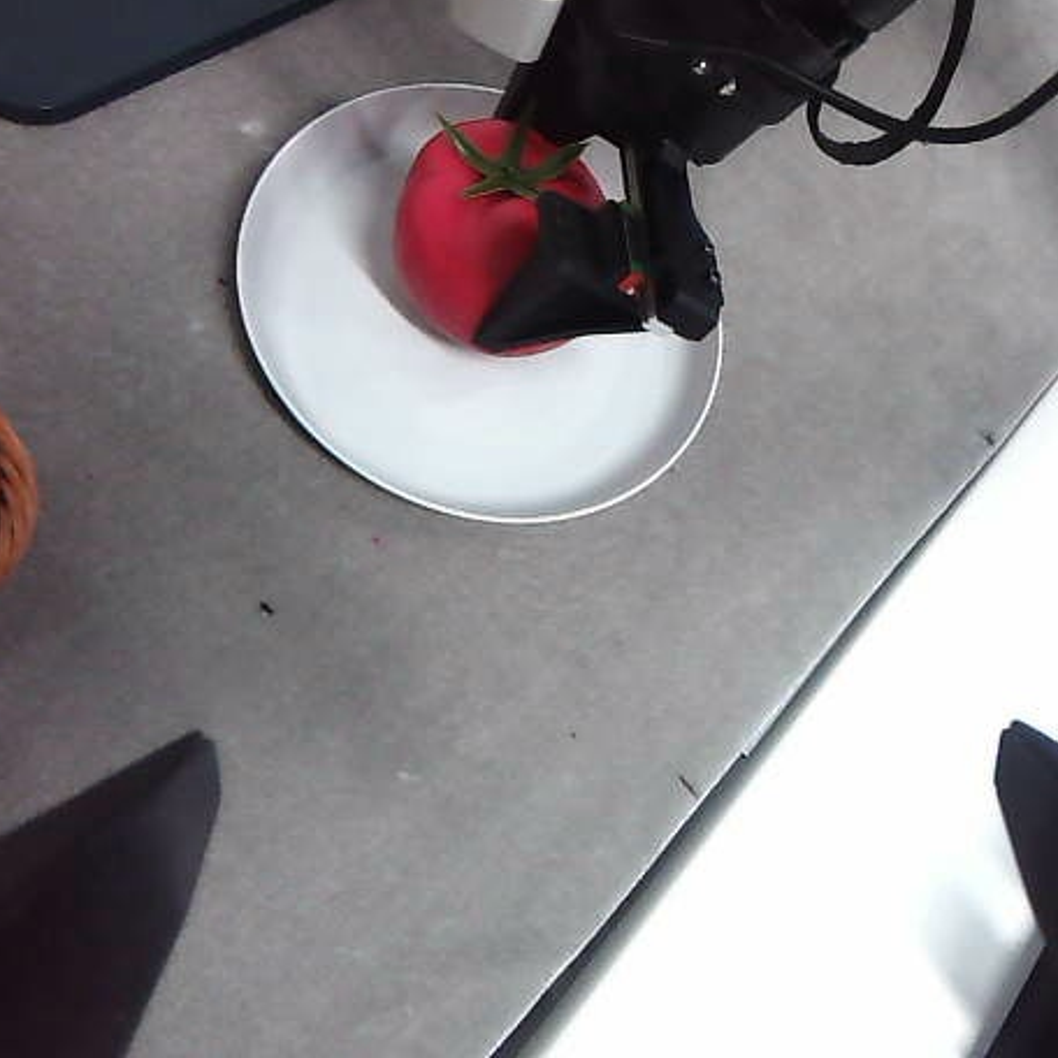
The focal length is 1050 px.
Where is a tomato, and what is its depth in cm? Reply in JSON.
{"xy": [467, 209], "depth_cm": 35.1}
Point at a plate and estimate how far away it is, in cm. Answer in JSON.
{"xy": [560, 432], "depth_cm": 40.6}
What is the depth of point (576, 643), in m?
0.384
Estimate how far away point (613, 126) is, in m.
0.342
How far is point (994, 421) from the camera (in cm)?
48.7
